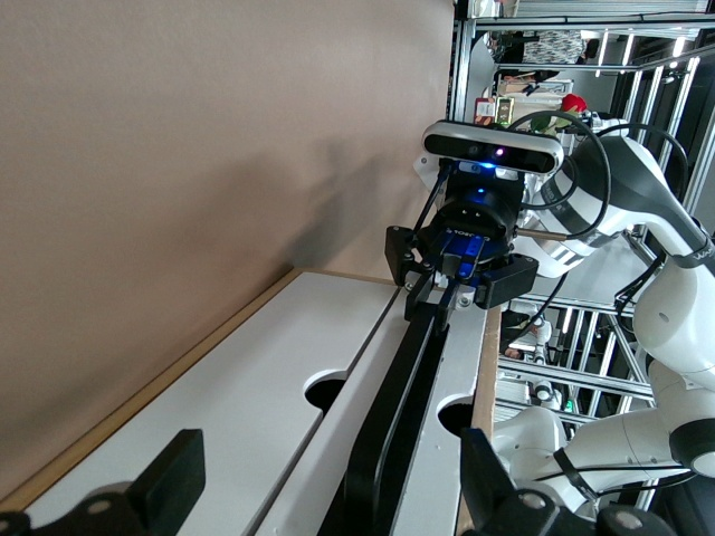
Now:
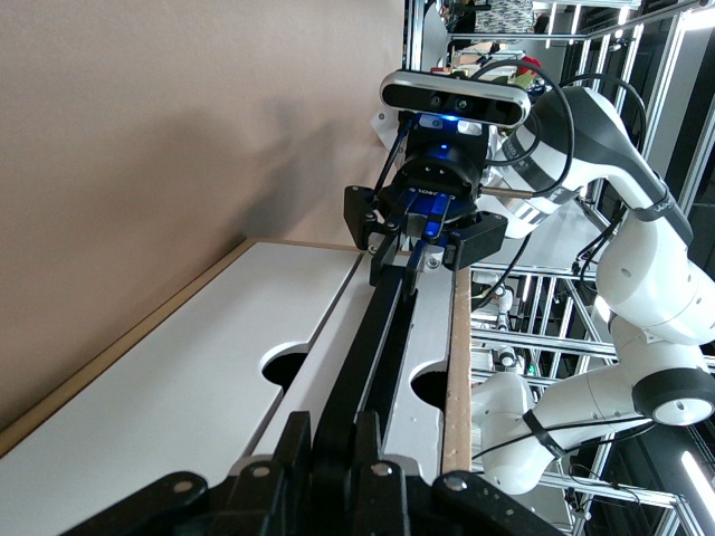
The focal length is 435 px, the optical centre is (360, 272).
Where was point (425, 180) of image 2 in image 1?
[461, 222]
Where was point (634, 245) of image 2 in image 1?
[672, 290]
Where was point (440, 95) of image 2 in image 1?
[478, 145]
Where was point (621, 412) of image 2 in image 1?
[658, 459]
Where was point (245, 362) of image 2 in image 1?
[290, 384]
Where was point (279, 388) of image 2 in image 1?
[319, 410]
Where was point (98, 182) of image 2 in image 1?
[178, 221]
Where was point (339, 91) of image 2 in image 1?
[385, 127]
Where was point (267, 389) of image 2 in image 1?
[309, 410]
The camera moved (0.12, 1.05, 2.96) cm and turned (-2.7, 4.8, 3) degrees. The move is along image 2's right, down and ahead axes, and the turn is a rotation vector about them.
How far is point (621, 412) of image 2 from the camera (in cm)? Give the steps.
Same point in image 1: (658, 459)
Lens distortion: small
With the camera's turn undone = (658, 459) rotated by (2.7, -4.8, -3) degrees = (611, 413)
Shift in x = 611 - 621 = -10 px
Pixels from centre = 611 - 360 = 251 px
Depth = (focal length * move right - pixels from centre * move ahead) / shift = (435 * 0.12 - 251 * 2.96) / (-10) = (52.2 - 742.96) / (-10) = -690.76 / (-10) = 69.1 cm
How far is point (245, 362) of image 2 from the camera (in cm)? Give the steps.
Same point in image 1: (290, 384)
Lens distortion: small
With the camera's turn undone = (290, 384) rotated by (2.7, -4.8, -3) degrees = (259, 369)
Shift in x = 259 - 245 = 14 px
Pixels from centre = 259 - 360 = -101 px
Depth = (focal length * move right - pixels from centre * move ahead) / shift = (435 * 0.12 - (-101) * 2.96) / 14 = (52.2 - (-298.96)) / 14 = 351.16 / 14 = 25.1 cm
